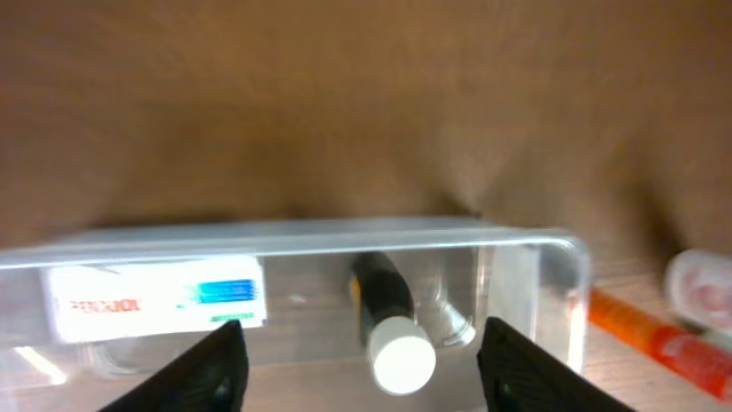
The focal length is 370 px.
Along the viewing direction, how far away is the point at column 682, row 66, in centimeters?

30.7

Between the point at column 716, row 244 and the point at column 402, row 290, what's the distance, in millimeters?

324

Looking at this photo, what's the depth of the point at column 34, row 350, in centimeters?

25.7

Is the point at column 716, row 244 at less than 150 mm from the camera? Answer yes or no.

no

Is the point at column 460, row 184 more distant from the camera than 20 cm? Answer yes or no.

yes

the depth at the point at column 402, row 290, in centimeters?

21.8

